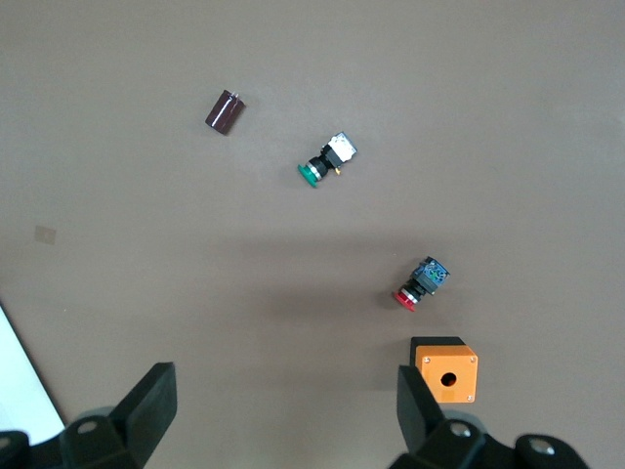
Which of the point at 481,22 or the point at 182,389 is the shorter distance from the camera?

the point at 481,22

Does the point at 603,426 lie beyond 40 cm of the camera? Yes or no?

yes

The point at 280,92 is how far from the camera?

51.3 cm

Give me the range from the camera to the point at 359,92.

51.4 cm

Along the viewing direction, how far away is the point at 373,220?

54.3 cm

